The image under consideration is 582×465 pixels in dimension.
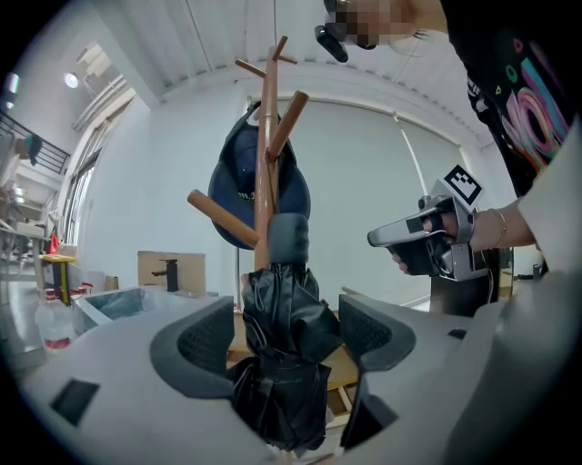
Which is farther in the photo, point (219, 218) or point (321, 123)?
point (321, 123)

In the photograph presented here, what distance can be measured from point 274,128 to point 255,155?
0.054 metres

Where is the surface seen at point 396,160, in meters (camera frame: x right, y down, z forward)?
(1.124, -0.766, 1.156)

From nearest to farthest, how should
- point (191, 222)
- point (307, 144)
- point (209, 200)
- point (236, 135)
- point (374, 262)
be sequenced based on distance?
point (209, 200) < point (236, 135) < point (191, 222) < point (374, 262) < point (307, 144)

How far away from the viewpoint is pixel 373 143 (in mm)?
1177

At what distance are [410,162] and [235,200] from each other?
1894 millimetres

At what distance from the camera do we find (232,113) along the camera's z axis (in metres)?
0.910

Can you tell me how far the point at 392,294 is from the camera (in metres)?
0.944

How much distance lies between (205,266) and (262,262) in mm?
720

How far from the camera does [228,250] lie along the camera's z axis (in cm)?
82.5

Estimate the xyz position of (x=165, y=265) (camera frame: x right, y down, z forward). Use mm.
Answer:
(-680, 184, 581)

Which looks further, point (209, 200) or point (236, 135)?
point (236, 135)

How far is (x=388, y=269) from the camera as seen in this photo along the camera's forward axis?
97.9cm

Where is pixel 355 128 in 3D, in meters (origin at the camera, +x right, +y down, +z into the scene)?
(0.696, -1.121, 1.199)

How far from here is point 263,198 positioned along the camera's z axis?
171 mm

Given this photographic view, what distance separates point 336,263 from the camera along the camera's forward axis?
97.9 centimetres

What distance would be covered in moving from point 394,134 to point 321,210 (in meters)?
1.445

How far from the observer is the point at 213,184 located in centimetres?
16.6

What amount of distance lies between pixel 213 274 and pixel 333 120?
177.6 centimetres

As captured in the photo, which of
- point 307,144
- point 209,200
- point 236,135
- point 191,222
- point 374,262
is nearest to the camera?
point 209,200

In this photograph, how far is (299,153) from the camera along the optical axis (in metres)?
1.116

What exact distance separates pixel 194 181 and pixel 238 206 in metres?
0.863

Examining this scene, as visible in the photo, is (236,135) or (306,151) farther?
(306,151)
